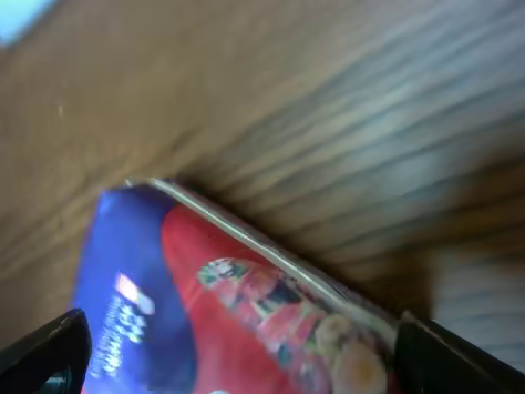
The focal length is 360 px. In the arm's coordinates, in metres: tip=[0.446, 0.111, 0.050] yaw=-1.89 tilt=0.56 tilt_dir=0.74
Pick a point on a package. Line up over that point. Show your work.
Package: at (225, 323)
Where the gripper would land: (248, 322)
Offset right in the picture: about -0.007 m
Offset up in the picture: about -0.001 m
Picture right, in the arm's axes = (cos(yaw), sin(yaw)) = (cos(-1.89), sin(-1.89)) = (-0.314, -0.949)
Picture up, in the arm's axes = (-sin(yaw), cos(yaw)) = (0.949, -0.314)
Move = offset right * picture right + offset up * picture up = -0.007 * (-0.314, -0.949) + (-0.001) * (0.949, -0.314) = (0.001, 0.007) m
New position = tip + move = (0.446, 0.111) + (0.001, 0.007) = (0.447, 0.118) m
Distance to move = sqrt(0.001^2 + 0.007^2) = 0.007 m
Lined up before the move (within 0.02 m)? 0.007 < 0.02, so yes
